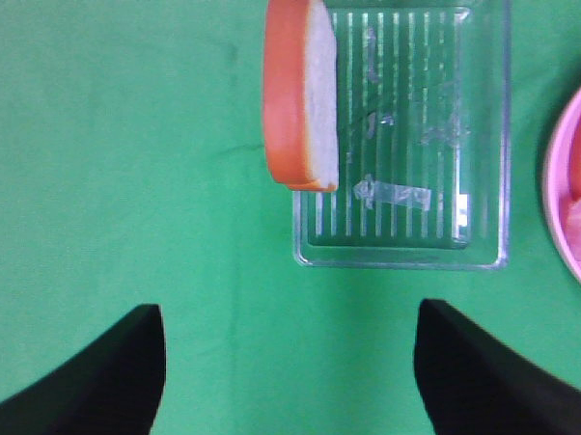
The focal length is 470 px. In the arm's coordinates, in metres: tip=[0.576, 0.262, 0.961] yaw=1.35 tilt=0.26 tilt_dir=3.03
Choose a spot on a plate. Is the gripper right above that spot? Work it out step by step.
Plate: pixel (556, 190)
Going straight down, the gripper lands at: (290, 219)
Offset right in the image ~ 0.178 m
Offset up in the image ~ 0.027 m
Image right, in the arm's axes = (cos(yaw), sin(yaw)) = (cos(1.35), sin(1.35)) = (0.219, 0.976)
Image up, in the arm's axes = (-sin(yaw), cos(yaw)) = (-0.976, 0.219)
Move = offset right * image right + offset up * image up = 0.178 * (0.219, 0.976) + 0.027 * (-0.976, 0.219) = (0.013, 0.180) m
Goal = tip + move = (0.576, 0.262) + (0.013, 0.180) = (0.589, 0.442) m
Length of the move = sqrt(0.013**2 + 0.180**2) = 0.180 m
Lined up (within 0.02 m)? 0.180 >= 0.02, so no
